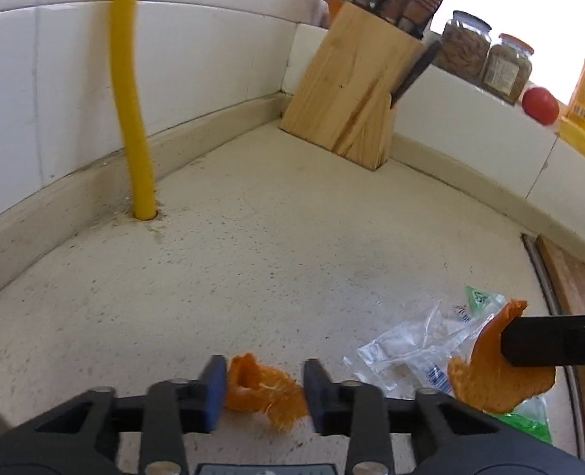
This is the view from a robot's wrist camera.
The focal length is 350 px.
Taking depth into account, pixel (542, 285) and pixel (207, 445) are 42 centimeters apart.
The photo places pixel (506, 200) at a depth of 51 centimeters.
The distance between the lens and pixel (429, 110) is 51 centimeters.
